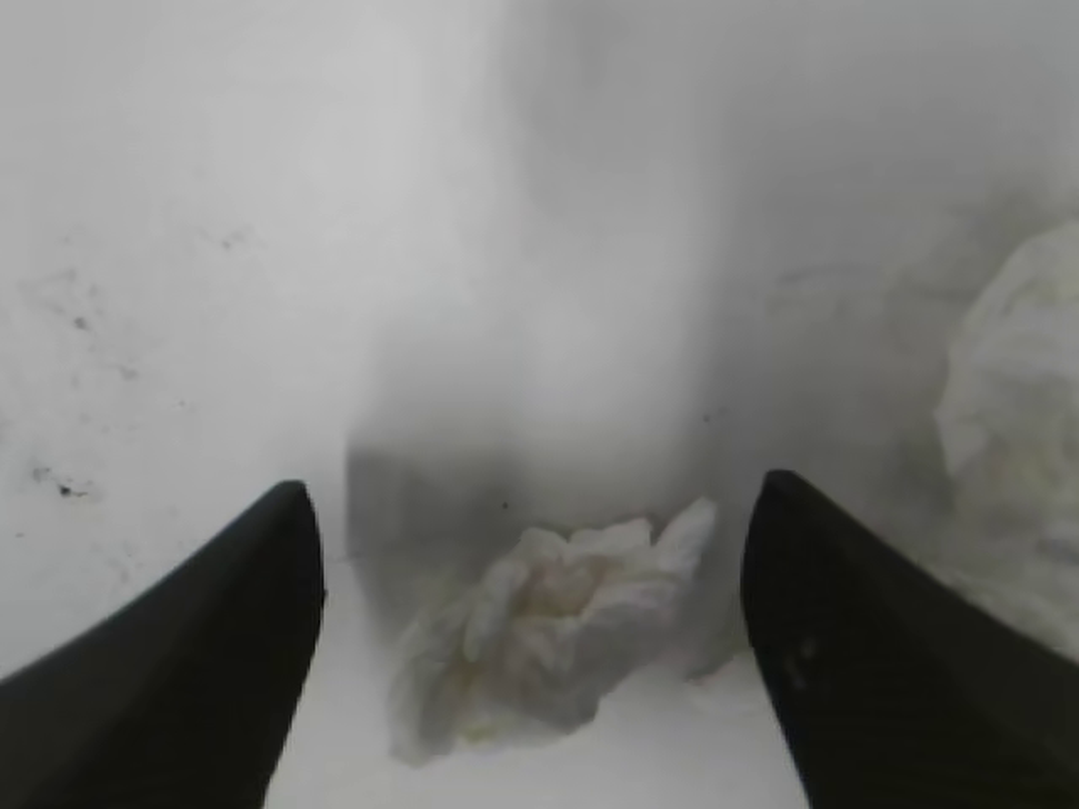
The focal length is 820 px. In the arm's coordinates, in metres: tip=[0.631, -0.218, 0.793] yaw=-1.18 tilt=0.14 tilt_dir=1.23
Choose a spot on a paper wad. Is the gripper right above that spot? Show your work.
Paper wad: at (548, 632)
Spot straight below the gripper: (538, 525)
Offset right in the picture ≈ 0.002 m
Offset up in the picture ≈ -0.016 m
Picture right, in the arm's axes = (cos(yaw), sin(yaw)) = (cos(-1.18), sin(-1.18)) = (0.381, -0.925)
Picture up, in the arm's axes = (-sin(yaw), cos(yaw)) = (0.925, 0.381)
Move = offset right × picture right + offset up × picture up = 0.002 × (0.381, -0.925) + (-0.016) × (0.925, 0.381) = (-0.014, -0.008) m
Goal = tip + move = (0.631, -0.218) + (-0.014, -0.008) = (0.617, -0.226) m
Distance to move = √((-0.014)² + (-0.008)²) = 0.016 m
Lined up (within 0.02 m)? 0.016 < 0.02, so yes
